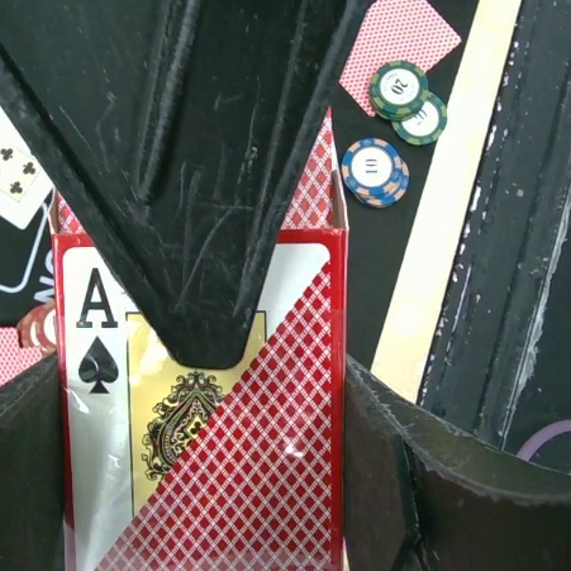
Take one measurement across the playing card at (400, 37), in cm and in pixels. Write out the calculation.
Actual size ≈ 8.9 cm
Edge pixels: (343, 88), (433, 8)
Size in pixels = √((433 - 343)² + (88 - 8)²) = 120 px
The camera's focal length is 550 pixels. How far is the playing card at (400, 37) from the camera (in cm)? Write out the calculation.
Depth = focal length × actual size / size in pixels = 550 × 8.9 / 120 = 40.8 cm
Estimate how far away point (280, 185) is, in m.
0.089
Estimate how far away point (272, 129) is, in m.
0.086
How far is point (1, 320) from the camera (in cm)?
39.3
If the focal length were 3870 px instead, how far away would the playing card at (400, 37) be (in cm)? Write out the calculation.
Depth = focal length × actual size / size in pixels = 3870 × 8.9 / 120 = 287.0 cm
